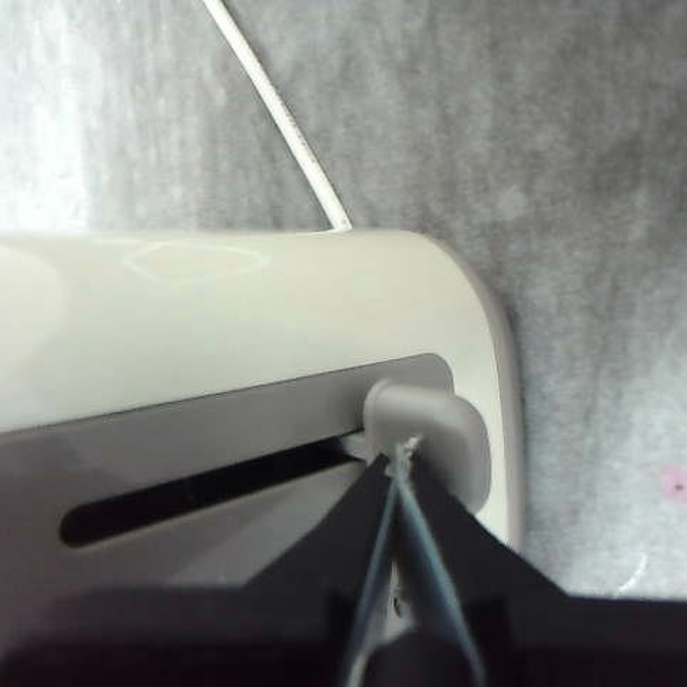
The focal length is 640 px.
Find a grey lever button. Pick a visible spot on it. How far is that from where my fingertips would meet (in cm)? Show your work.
Where the fingertips would meet: at (410, 465), depth ≈ 13.4 cm
Grey lever button: at (434, 422), depth ≈ 13.4 cm
Forward = object depth - fingertip depth = 13.4 - 13.4 = 0.0 cm
Right of the fingertips ≈ 0.5 cm
Down from the fingertips ≈ -0.9 cm
Total distance = √(forward² + right² + down²) = √(0.0² + 0.5² + (-0.9)²) = 1.0 cm
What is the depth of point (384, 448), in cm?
14.3
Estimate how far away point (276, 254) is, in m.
0.153
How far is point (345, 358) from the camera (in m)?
0.146
